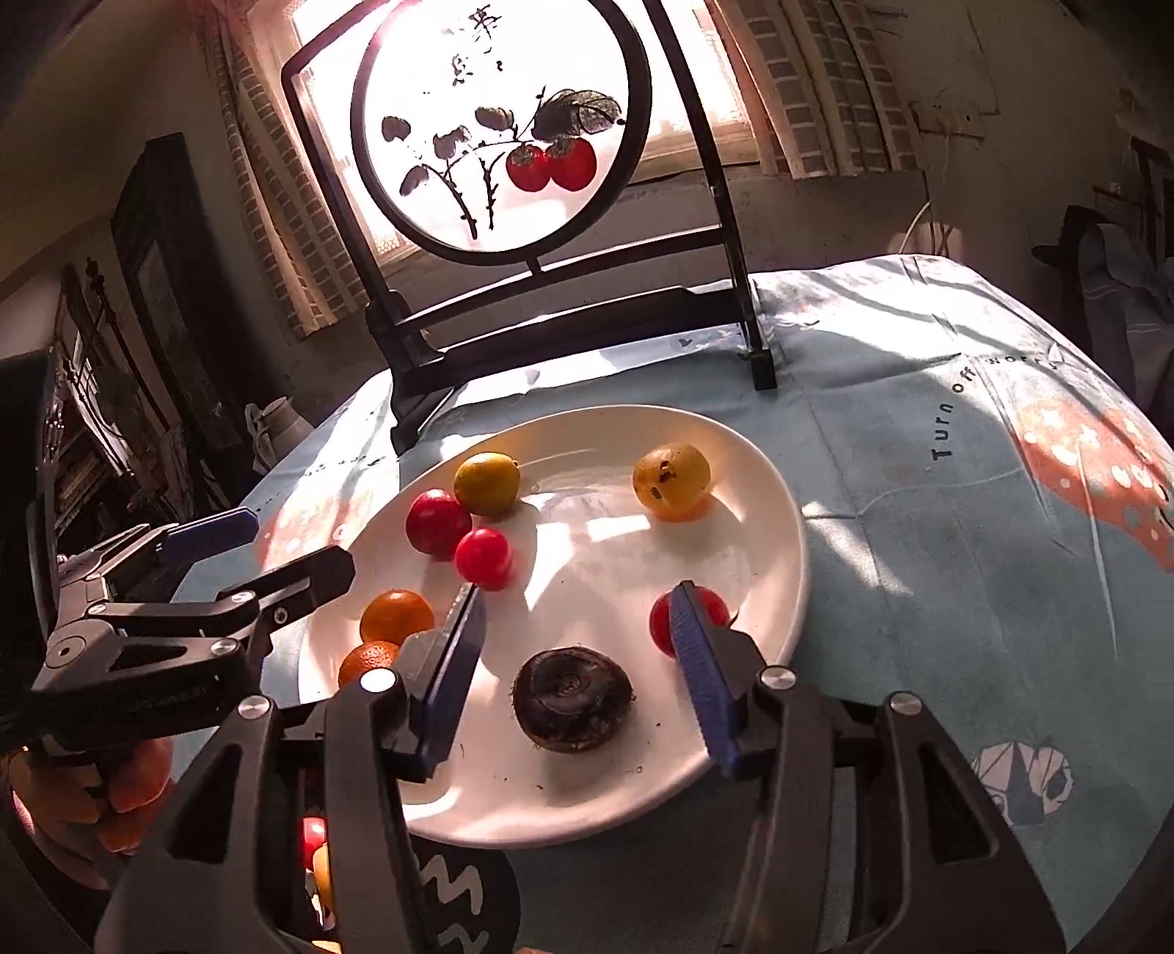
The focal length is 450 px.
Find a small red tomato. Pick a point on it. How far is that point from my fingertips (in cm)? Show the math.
Where the fingertips would meet: at (585, 603), depth ≈ 12.9 cm
Small red tomato: at (483, 558), depth ≈ 22.4 cm
Forward = object depth - fingertip depth = 22.4 - 12.9 = 9.5 cm
Right of the fingertips ≈ -5.1 cm
Down from the fingertips ≈ 0.4 cm
Straight-line distance = √(forward² + right² + down²) = √(9.5² + (-5.1)² + 0.4²) = 10.8 cm
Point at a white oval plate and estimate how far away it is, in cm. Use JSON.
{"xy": [778, 514], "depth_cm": 17.9}
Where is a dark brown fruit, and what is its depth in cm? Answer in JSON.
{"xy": [573, 699], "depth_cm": 14.5}
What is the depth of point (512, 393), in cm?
44.9
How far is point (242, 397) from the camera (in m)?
1.267
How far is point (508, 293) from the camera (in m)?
0.382
